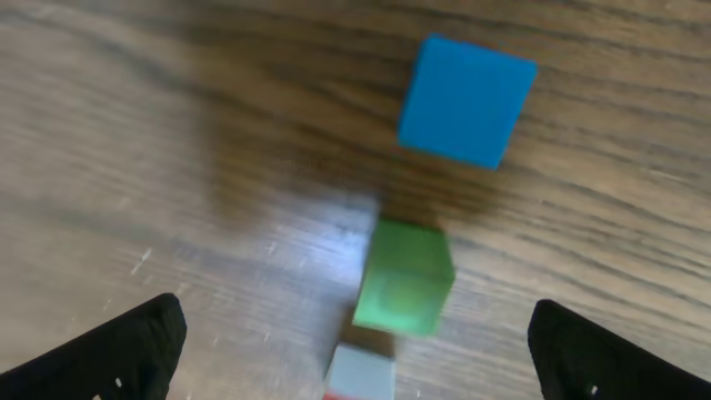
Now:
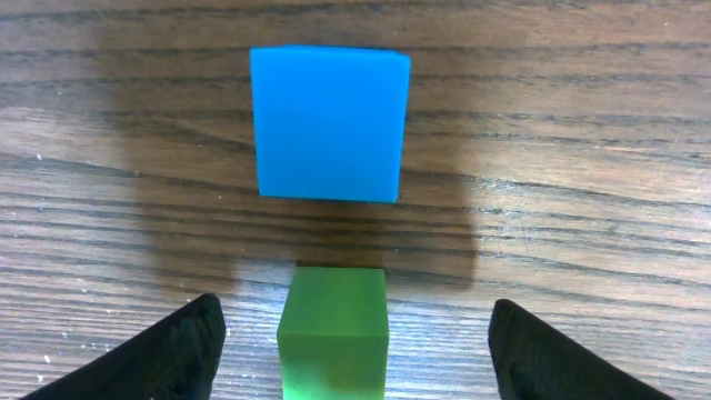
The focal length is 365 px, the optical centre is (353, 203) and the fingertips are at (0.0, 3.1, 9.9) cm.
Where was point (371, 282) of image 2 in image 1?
[437, 244]
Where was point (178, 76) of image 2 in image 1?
[336, 47]
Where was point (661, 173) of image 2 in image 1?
[689, 201]
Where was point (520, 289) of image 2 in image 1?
[551, 276]
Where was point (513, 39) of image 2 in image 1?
[599, 71]
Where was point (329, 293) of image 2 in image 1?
[406, 242]
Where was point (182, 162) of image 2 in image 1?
[317, 114]
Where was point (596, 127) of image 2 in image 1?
[646, 153]
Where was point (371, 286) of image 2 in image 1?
[438, 245]
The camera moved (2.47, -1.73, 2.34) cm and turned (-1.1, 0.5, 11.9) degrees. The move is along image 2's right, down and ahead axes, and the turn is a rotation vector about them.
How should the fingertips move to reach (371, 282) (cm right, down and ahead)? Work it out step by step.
Same point in image 1: (437, 244)
Lens distortion: small
With the camera's turn undone = (437, 244) rotated by (1.1, -0.5, -11.9) degrees = (439, 219)
Parallax in x = 439 − 371 = 68 px
Pixels from centre = 439 − 353 = 86 px
Depth = (focal length × move right − pixels from centre × move ahead) ÷ parallax = (365 × 2.47 − 86 × 2.34) ÷ 68 = (901.55 − 201.24) ÷ 68 = 700.31 ÷ 68 = 10.3 cm
Right of the camera = (x − centre x) × depth ÷ focal length = (371 − 353) × 10.3 ÷ 365 = 0.5 cm
Down from the camera = (y − centre y) × depth ÷ focal length = (282 − 203) × 10.3 ÷ 365 = 2.2 cm
Offset = (right, down, depth) − fingertips = (0.5, 2.2, 10.3) − (0.0, 3.1, 9.9) = (0.5, -0.9, 0.4) cm
Between the fingers? maybe
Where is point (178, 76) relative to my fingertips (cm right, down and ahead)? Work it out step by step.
Same point in image 1: (336, 47)
Lens distortion: small
With the camera's turn undone = (336, 47) rotated by (1.1, -0.5, -11.9) degrees = (300, 46)
Parallax in x = 300 − 178 = 122 px
Pixels from centre = 300 − 353 = -53 px
Depth = (focal length × move right − pixels from centre × move ahead) ÷ parallax = (365 × 2.47 − (-53) × 2.34) ÷ 122 = (901.55 − (-124.02)) ÷ 122 = 1025.57 ÷ 122 = 8.4 cm
Right of the camera = (x − centre x) × depth ÷ focal length = (178 − 353) × 8.4 ÷ 365 = -4.0 cm
Down from the camera = (y − centre y) × depth ÷ focal length = (76 − 203) × 8.4 ÷ 365 = -2.9 cm
Offset = (right, down, depth) − fingertips = (-4.0, -2.9, 8.4) − (0.0, 3.1, 9.9) = (-4.0, -6.0, -1.5) cm
Between the fingers? no
